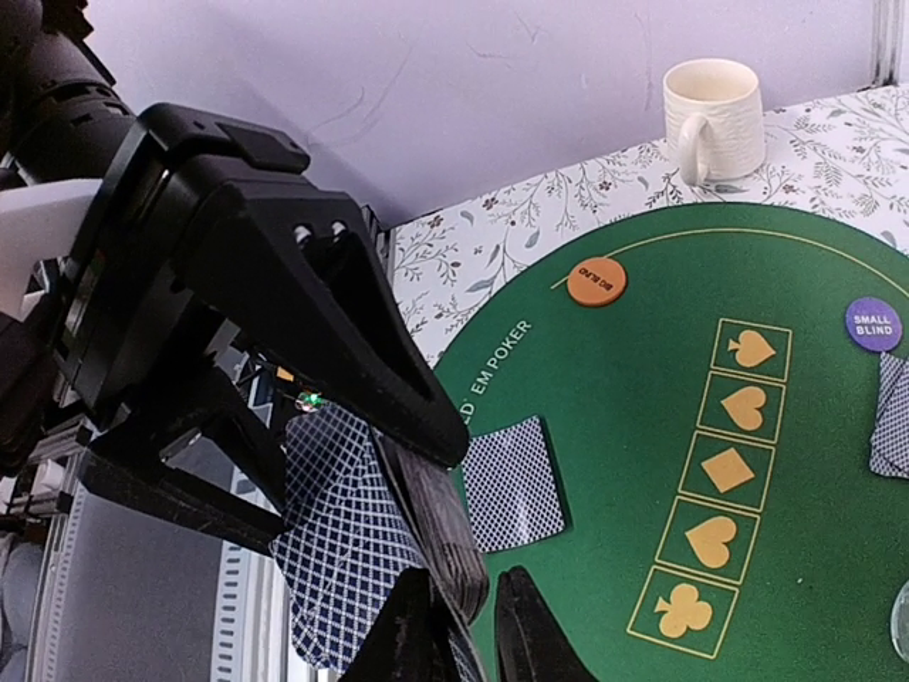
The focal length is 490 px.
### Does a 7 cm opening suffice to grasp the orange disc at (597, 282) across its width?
yep

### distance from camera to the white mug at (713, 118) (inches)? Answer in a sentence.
From where the picture was taken, the white mug at (713, 118) is about 13.5 in away.

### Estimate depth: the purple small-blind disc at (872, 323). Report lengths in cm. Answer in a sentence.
Seen from the camera, the purple small-blind disc at (872, 323) lies at a depth of 25.6 cm.

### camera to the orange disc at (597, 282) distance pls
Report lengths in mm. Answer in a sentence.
The orange disc at (597, 282) lies at roughly 379 mm from the camera.

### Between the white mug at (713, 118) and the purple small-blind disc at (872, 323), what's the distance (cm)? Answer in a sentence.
Taking depth into account, the white mug at (713, 118) and the purple small-blind disc at (872, 323) are 21.1 cm apart.

